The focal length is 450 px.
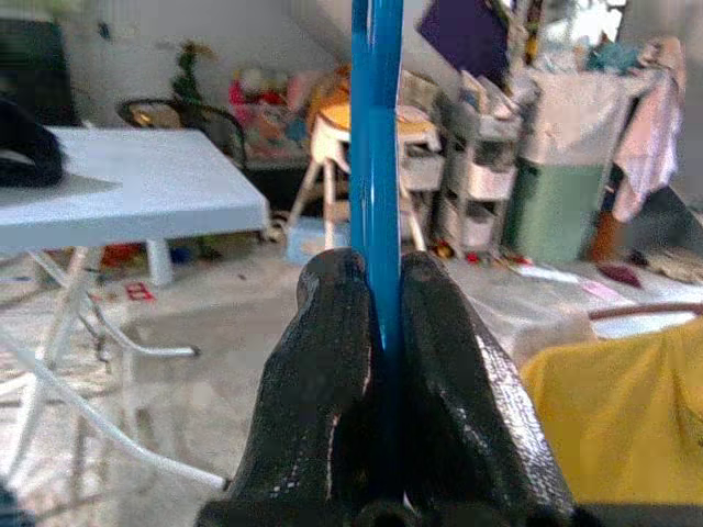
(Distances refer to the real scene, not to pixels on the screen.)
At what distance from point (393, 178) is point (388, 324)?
31mm

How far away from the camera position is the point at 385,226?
0.084 meters

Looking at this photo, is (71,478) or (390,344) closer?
(390,344)

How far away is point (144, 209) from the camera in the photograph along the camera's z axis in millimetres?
627

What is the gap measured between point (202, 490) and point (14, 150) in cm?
77.2

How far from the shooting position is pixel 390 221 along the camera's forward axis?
8.5cm

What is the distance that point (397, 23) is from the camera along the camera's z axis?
0.291 ft

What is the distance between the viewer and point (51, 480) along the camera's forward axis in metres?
0.977

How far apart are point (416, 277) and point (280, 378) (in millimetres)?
30

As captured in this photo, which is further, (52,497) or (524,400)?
(52,497)

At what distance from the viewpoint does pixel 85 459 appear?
1.030m

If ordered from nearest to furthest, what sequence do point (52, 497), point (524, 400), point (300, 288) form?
1. point (524, 400)
2. point (300, 288)
3. point (52, 497)

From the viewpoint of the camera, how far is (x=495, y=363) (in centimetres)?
6.3

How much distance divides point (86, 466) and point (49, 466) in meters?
0.078

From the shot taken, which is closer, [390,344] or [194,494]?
[390,344]

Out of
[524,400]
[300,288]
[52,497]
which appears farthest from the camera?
[52,497]

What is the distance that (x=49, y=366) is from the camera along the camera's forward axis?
91.8 centimetres

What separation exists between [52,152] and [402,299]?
76.5cm

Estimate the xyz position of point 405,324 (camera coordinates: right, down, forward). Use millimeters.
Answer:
(8, 10, 71)

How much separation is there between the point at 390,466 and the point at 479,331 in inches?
0.96

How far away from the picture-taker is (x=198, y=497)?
0.969m

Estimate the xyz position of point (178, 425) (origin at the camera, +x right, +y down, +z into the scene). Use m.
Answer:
(-0.447, 0.429, 1.135)

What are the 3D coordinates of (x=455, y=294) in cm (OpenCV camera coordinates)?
(1.7, 0.6, 7.5)
